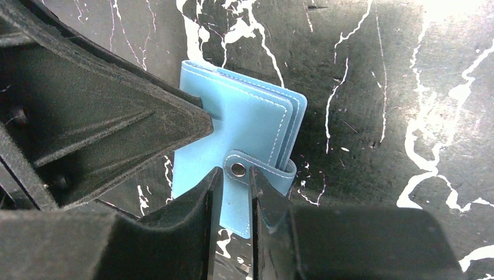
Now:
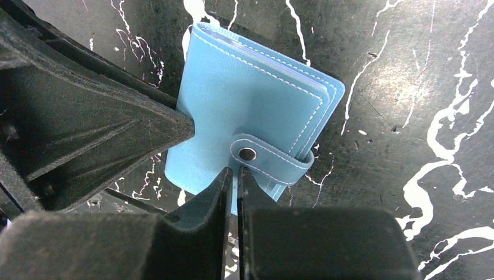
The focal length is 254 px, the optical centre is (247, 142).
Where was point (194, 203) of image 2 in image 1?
[178, 202]
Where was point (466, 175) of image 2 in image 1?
[456, 187]
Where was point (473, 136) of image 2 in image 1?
[449, 145]
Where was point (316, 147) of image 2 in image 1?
[306, 166]
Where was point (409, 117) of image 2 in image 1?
[384, 132]
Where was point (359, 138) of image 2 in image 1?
[343, 155]
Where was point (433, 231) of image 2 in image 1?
hidden
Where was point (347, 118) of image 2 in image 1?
[328, 136]
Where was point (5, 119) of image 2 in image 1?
moved
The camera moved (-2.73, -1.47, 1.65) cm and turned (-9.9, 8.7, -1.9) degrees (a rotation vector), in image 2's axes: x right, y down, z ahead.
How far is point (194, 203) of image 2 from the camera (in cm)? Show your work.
Same point in image 1: (178, 202)
Lens distortion: small
Corrected for the turn = (178, 202) rotated by (9.9, -8.7, 1.9) degrees = (135, 156)
Shift in x = 135 - 194 = -59 px
Pixels from centre = 135 - 247 = -112 px
Depth = (focal length × move right - pixels from centre × move ahead) / shift = (254 × (-2.73) - (-112) × 1.65) / (-59) = (-693.42 - (-184.8)) / (-59) = -508.62 / (-59) = 8.6 cm
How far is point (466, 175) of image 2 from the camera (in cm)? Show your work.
Same point in image 1: (456, 187)
Lens distortion: small
Corrected for the turn = (456, 187) rotated by (9.9, -8.7, 1.9) degrees = (395, 146)
Shift in x = 395 - 466 = -71 px
Pixels from centre = 395 - 247 = 148 px
Depth = (focal length × move right - pixels from centre × move ahead) / shift = (254 × (-2.73) - 148 × 1.65) / (-71) = (-693.42 - 244.2) / (-71) = -937.62 / (-71) = 13.2 cm
